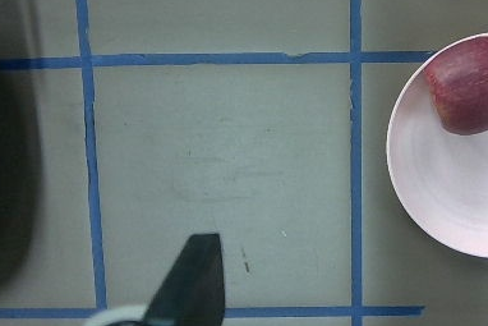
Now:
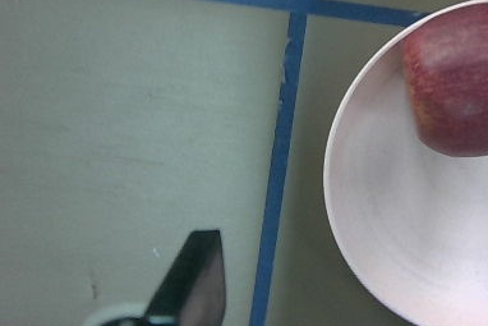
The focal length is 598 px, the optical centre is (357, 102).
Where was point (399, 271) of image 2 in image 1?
[445, 221]
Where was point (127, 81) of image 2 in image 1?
[253, 122]
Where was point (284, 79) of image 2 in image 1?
[352, 106]
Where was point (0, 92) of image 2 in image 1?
[175, 141]
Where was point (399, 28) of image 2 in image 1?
[420, 63]
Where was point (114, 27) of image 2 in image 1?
[242, 89]
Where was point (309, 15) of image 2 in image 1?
[363, 63]
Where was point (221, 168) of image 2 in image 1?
[319, 170]
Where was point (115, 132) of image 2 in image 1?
[249, 156]
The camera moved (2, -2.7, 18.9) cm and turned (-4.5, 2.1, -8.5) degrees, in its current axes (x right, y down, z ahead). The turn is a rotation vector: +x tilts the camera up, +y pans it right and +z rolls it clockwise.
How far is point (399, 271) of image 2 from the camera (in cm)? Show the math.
Same point in image 1: (445, 221)
Lens distortion: small
With the camera's turn undone = (445, 221) rotated by (4.5, -2.1, 8.5) degrees = (407, 182)
Parallax in y = 182 - 271 = -89 px
Pixels from centre = 182 - 102 = 80 px
Depth = (focal length * move down - pixels from centre * move ahead) / parallax = (598 * (-2.7) - 80 * 18.9) / (-89) = (-1614.6 - 1512) / (-89) = -3126.6 / (-89) = 35.1 cm
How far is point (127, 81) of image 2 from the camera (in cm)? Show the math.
Same point in image 1: (253, 122)
Lens distortion: small
With the camera's turn undone = (253, 122) rotated by (4.5, -2.1, 8.5) degrees = (232, 58)
Parallax in x = 232 - 127 = 105 px
Pixels from centre = 232 - 357 = -125 px
Depth = (focal length * move right - pixels from centre * move ahead) / parallax = (598 * 2 - (-125) * 18.9) / 105 = (1196 - (-2362.5)) / 105 = 3558.5 / 105 = 33.9 cm
